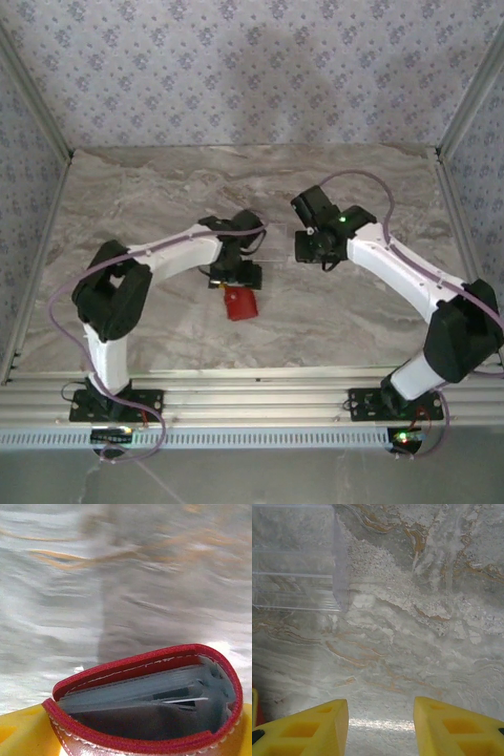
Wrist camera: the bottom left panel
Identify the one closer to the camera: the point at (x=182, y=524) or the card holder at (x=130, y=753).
The card holder at (x=130, y=753)
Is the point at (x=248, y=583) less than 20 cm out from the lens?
Yes
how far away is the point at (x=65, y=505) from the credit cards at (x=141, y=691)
Approx. 7.5 cm
